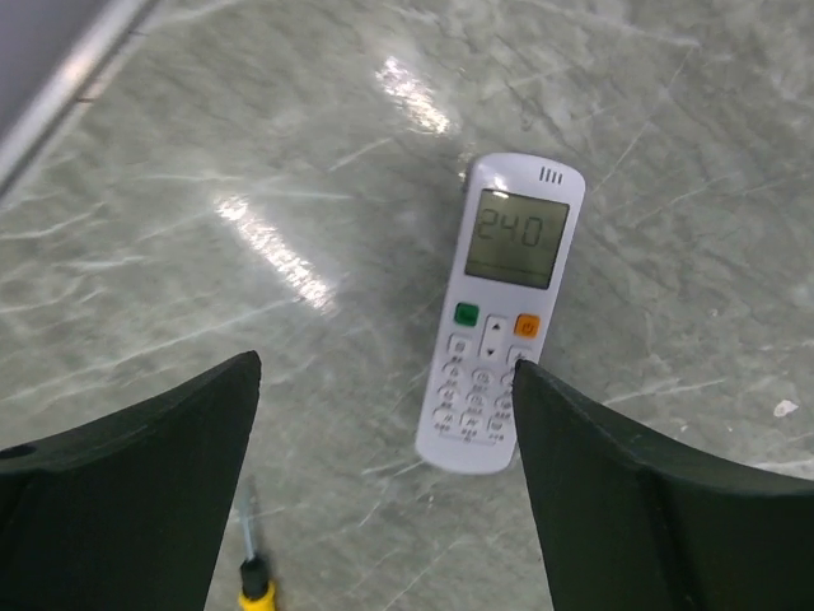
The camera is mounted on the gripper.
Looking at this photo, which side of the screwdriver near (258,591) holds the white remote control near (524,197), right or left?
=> right
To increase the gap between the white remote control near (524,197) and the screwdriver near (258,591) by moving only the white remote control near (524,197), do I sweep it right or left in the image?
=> right
